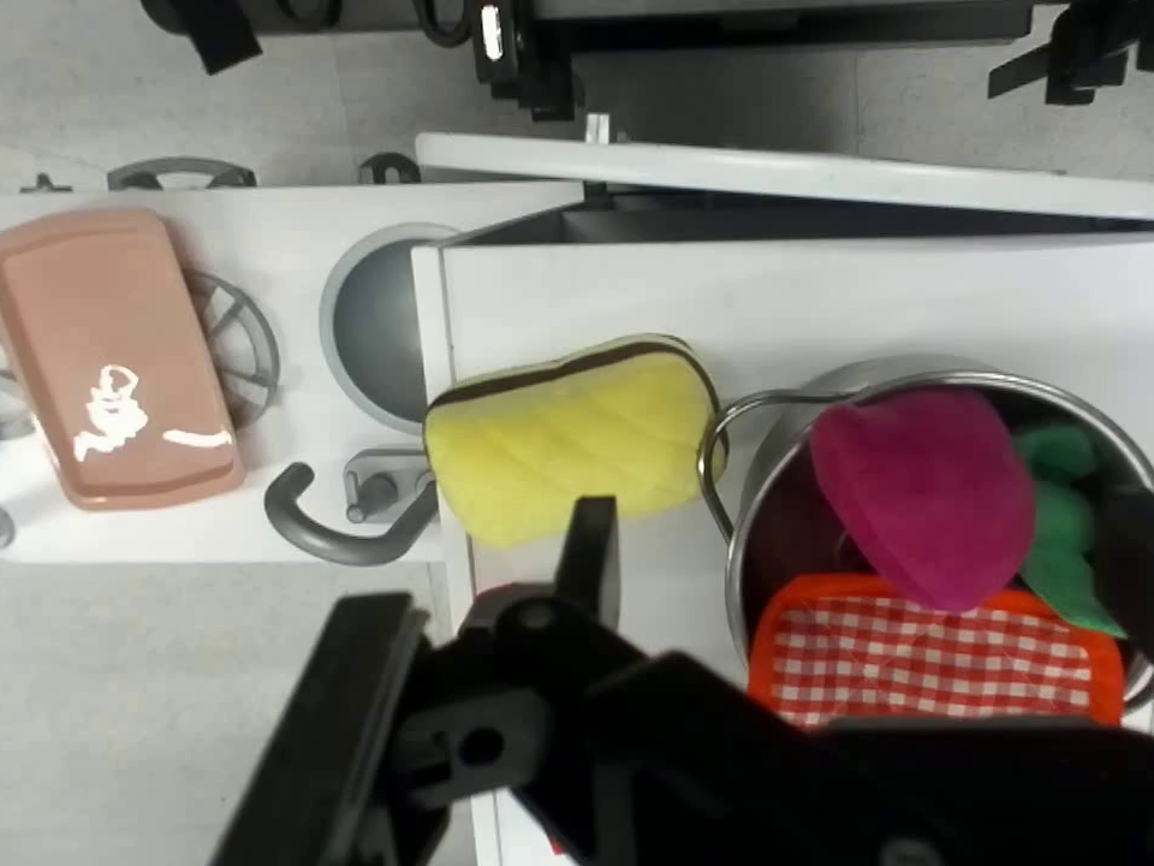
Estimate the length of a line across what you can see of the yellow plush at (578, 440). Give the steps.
True size ≈ 8.2 cm
Opposite edges: (436, 478), (717, 405)
Size in pixels = sqrt((717 - 436)^2 + (478 - 405)^2) = 290 px
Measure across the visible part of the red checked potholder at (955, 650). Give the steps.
True size ≈ 10.0 cm
Opposite edges: (751, 650), (1118, 650)
Size in pixels = 1118 - 751 = 367 px
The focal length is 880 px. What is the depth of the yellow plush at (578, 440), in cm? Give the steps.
Depth = focal length * true size / size in pixels = 880 * 8.2 / 290 = 24.9 cm
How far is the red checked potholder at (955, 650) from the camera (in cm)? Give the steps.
Depth = focal length * true size / size in pixels = 880 * 10.0 / 367 = 24.0 cm
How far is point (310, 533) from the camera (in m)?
0.55
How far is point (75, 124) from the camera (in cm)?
107.3
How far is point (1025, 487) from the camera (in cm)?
22.6
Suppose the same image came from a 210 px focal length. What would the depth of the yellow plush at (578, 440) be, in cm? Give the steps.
Depth = focal length * true size / size in pixels = 210 * 8.2 / 290 = 5.9 cm
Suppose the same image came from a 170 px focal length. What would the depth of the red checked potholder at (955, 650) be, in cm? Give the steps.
Depth = focal length * true size / size in pixels = 170 * 10.0 / 367 = 4.6 cm
